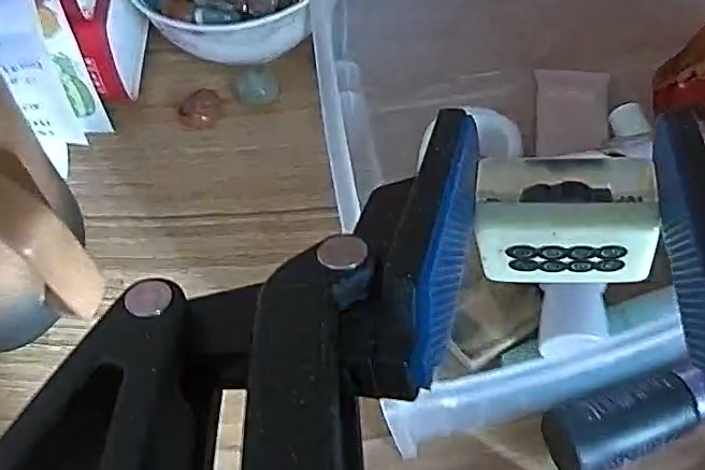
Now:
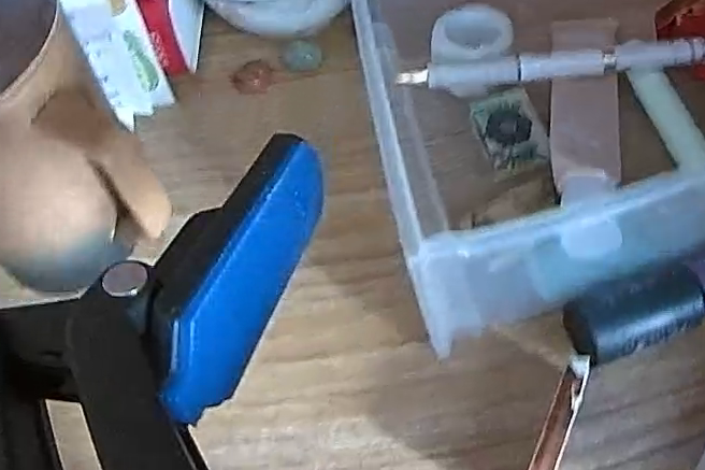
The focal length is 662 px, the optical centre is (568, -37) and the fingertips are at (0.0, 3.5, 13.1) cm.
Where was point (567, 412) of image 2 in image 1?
out of view
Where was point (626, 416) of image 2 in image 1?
out of view
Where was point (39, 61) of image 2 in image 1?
out of view
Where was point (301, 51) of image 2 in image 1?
[255, 83]
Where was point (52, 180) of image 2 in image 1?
out of view
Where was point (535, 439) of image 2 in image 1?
out of view
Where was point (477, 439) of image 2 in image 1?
out of view
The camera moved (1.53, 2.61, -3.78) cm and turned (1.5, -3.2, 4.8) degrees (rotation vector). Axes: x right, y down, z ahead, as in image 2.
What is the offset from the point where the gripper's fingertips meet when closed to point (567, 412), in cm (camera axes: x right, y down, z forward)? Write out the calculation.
Match in image 1: out of view, so can't triangulate
Estimated depth ≈ 16.1 cm
Right of the camera ≈ 0.0 cm
Down from the camera ≈ 13.1 cm
Offset = (right, down, depth) - fingertips = (0.0, 13.1, 16.1) - (0.0, 3.5, 13.1) = (0.0, 9.6, 3.0) cm
Between the fingers? no
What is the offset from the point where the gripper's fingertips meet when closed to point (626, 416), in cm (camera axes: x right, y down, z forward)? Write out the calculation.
Match in image 1: out of view, so can't triangulate
Estimated depth ≈ 18.2 cm
Right of the camera ≈ 1.9 cm
Down from the camera ≈ 15.1 cm
Offset = (right, down, depth) - fingertips = (1.9, 15.1, 18.2) - (0.0, 3.5, 13.1) = (1.9, 11.6, 5.1) cm
Between the fingers? no
